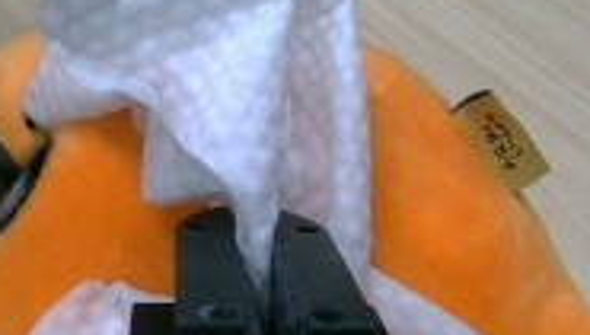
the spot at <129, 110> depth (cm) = 10.3
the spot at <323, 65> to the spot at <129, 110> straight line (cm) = 3.4
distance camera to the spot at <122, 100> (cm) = 9.8
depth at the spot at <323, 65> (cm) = 11.8
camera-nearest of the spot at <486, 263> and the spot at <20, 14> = spot at <486, 263>
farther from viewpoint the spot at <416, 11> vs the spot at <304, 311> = spot at <416, 11>
